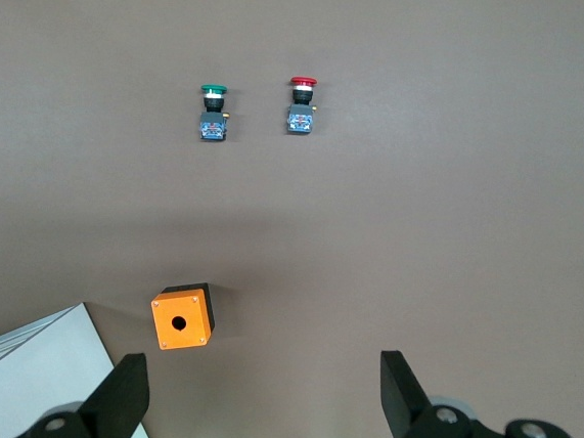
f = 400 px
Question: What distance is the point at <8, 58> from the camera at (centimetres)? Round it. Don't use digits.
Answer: fifty-nine centimetres

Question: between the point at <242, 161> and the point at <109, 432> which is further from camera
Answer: the point at <242, 161>

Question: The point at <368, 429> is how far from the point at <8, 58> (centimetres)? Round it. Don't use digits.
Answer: eighty-three centimetres

